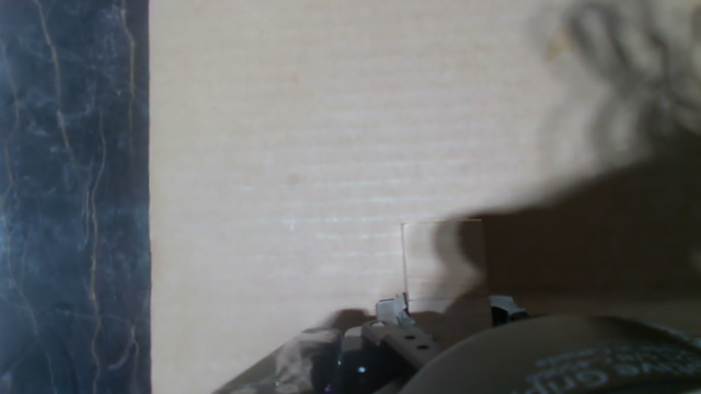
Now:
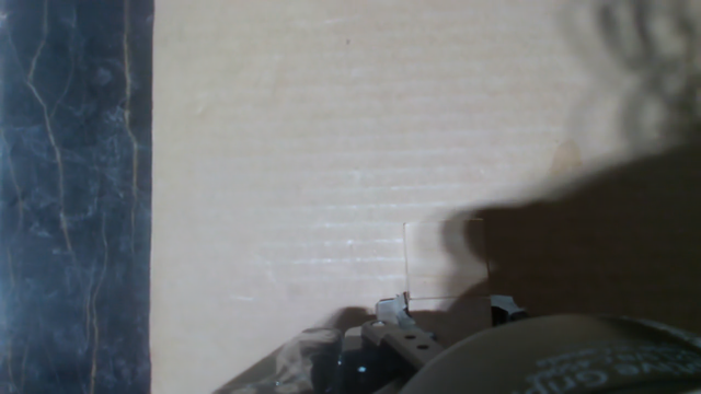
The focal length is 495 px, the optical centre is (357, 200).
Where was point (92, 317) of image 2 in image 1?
[91, 214]
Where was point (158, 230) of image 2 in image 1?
[156, 125]
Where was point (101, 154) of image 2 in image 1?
[97, 53]
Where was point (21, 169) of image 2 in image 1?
[17, 69]
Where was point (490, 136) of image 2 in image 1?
[486, 24]
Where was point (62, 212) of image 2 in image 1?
[60, 111]
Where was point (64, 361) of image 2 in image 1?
[63, 257]
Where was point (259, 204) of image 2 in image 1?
[257, 96]
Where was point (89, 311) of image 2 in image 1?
[88, 207]
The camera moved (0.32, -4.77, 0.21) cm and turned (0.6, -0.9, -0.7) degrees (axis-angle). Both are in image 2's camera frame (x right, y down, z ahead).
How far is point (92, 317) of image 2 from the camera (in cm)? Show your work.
Match in image 1: (91, 214)
Lens distortion: small
Without the rotation = (91, 214) rotated by (-0.6, 0.9, 0.7) degrees = (101, 216)
Parallax in y = 216 - 317 = -101 px
Pixels from centre = 216 - 200 = 16 px
Depth = (focal length × move down - pixels from centre × move ahead) / parallax = (495 × (-4.77) - 16 × 0.21) / (-101) = (-2361.15 - 3.36) / (-101) = -2364.51 / (-101) = 23.4 cm
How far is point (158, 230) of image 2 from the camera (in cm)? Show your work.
Match in image 1: (156, 125)
Lens distortion: small
Without the rotation = (156, 125) rotated by (-0.6, 0.9, 0.7) degrees = (166, 128)
Parallax in y = 128 - 230 = -102 px
Pixels from centre = 128 - 200 = -72 px
Depth = (focal length × move down - pixels from centre × move ahead) / parallax = (495 × (-4.77) - (-72) × 0.21) / (-102) = (-2361.15 - (-15.12)) / (-102) = -2346.03 / (-102) = 23.0 cm
